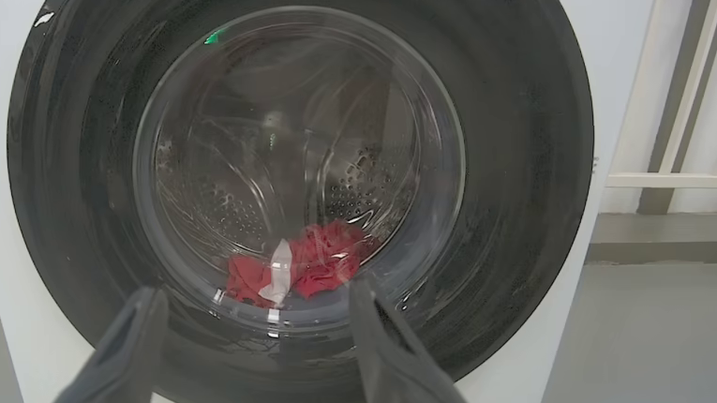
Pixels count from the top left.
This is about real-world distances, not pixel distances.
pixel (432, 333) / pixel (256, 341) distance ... 163 millimeters
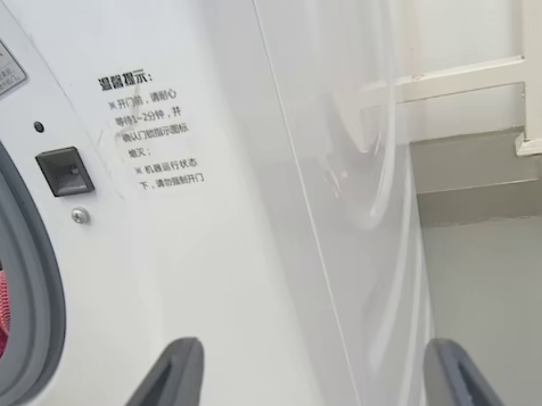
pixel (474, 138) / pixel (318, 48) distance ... 792 millimeters
